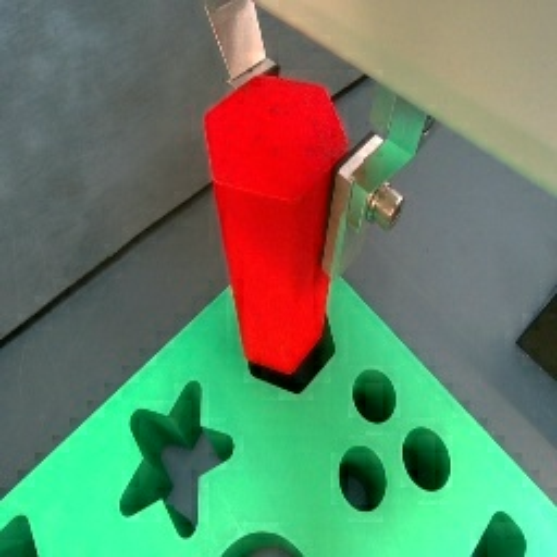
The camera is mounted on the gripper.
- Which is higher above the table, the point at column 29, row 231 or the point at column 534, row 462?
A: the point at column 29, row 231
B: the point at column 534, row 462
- A
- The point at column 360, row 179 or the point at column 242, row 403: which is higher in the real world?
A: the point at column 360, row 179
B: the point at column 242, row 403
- A
